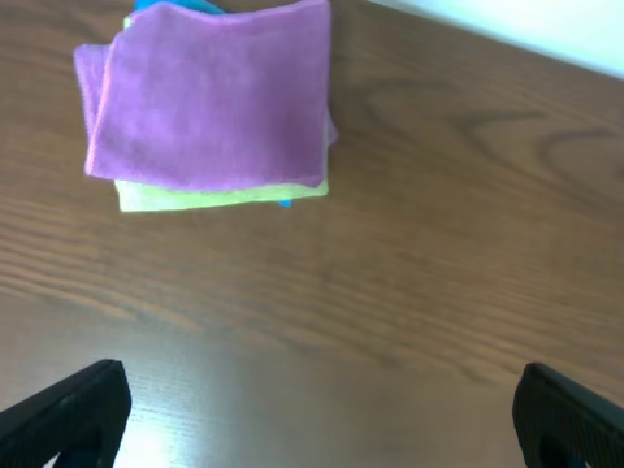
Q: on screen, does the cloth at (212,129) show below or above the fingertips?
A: Above
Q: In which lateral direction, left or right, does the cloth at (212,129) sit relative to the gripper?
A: Left!
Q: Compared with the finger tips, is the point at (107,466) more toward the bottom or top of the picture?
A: Bottom
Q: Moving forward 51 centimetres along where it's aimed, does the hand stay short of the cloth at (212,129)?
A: no
